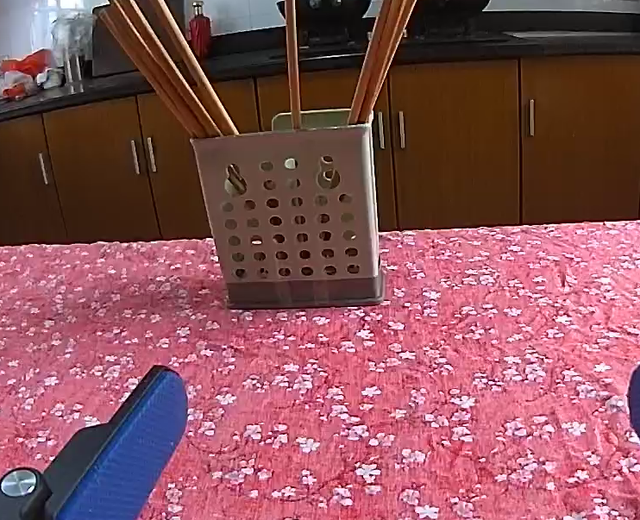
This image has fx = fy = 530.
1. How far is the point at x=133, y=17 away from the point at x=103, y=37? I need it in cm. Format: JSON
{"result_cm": 196.8}
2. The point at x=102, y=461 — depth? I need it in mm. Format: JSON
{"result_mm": 86}
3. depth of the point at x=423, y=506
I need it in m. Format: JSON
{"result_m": 0.239}
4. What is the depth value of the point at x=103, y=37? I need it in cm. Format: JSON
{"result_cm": 195.8}
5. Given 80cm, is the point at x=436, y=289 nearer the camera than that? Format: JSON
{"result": true}
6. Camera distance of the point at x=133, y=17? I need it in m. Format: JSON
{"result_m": 0.317}
